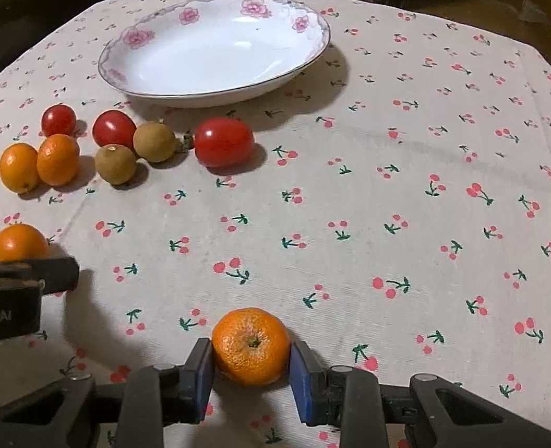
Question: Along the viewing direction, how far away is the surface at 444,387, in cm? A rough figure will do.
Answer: 8

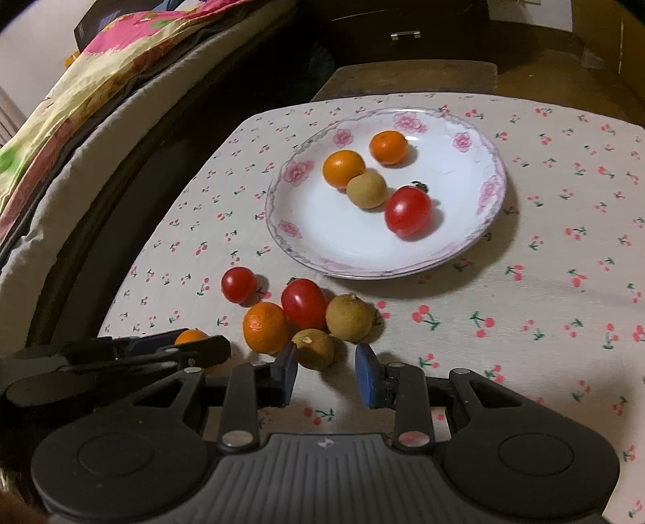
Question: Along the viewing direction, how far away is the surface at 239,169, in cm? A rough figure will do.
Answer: 35

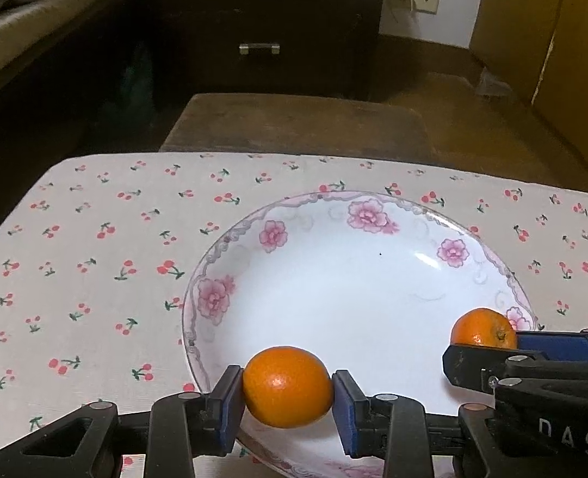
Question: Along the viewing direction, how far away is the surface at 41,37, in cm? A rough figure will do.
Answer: 42

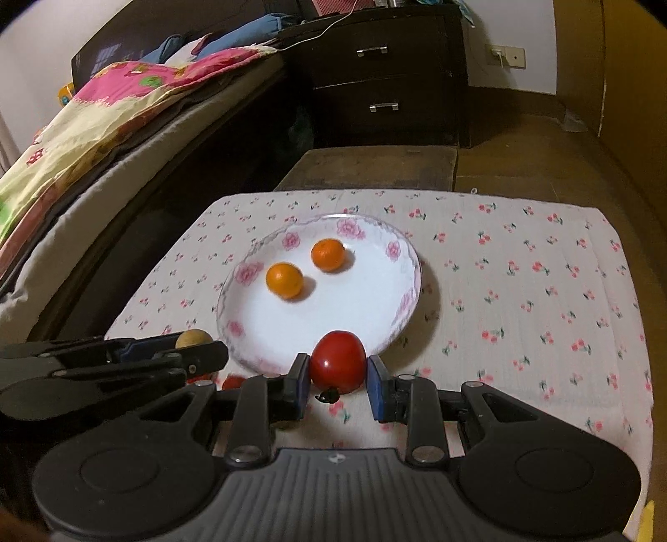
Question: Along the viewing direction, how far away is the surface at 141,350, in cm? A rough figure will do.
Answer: 17

